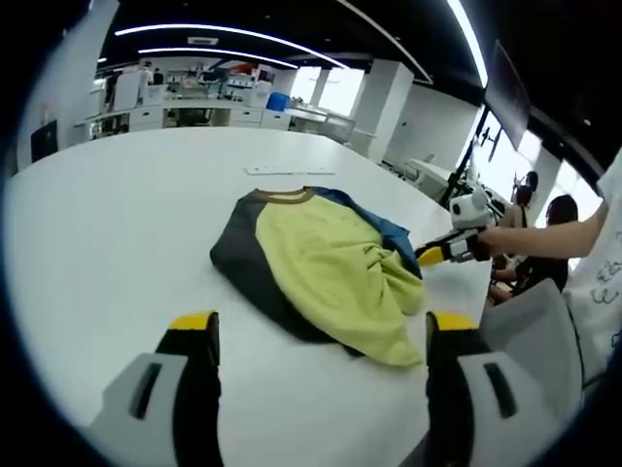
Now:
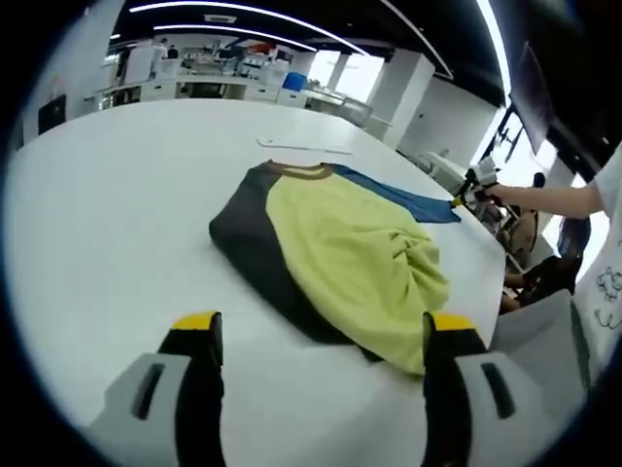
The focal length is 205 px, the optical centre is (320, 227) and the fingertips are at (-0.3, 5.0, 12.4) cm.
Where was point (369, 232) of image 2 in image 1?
[347, 247]
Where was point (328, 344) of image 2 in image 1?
[315, 344]
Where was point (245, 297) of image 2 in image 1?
[242, 309]
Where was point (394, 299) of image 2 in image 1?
[370, 303]
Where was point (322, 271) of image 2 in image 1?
[306, 284]
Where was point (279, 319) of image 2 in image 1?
[272, 325]
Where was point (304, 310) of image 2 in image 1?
[292, 317]
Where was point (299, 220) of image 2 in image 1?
[286, 242]
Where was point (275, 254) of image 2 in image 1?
[265, 273]
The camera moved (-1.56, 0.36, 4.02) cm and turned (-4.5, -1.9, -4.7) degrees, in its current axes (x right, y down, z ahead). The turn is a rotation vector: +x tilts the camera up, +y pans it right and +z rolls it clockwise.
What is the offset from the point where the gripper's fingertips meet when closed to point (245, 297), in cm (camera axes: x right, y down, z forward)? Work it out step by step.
In image 1: (242, 309)
Lens distortion: too large to triangulate
Estimated depth ≈ 16.8 cm
Right of the camera ≈ -6.7 cm
Down from the camera ≈ 6.2 cm
Offset = (right, down, depth) − fingertips = (-6.7, 6.2, 16.8) − (-0.3, 5.0, 12.4) = (-6.4, 1.2, 4.4) cm
Is that point where the fingertips would close? no
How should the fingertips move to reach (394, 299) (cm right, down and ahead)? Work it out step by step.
In image 1: (370, 303)
Lens distortion: too large to triangulate
Estimated depth ≈ 19.6 cm
Right of the camera ≈ 7.7 cm
Down from the camera ≈ 7.5 cm
Offset = (right, down, depth) − fingertips = (7.7, 7.5, 19.6) − (-0.3, 5.0, 12.4) = (8.0, 2.5, 7.2) cm
Is that point where the fingertips would close? no
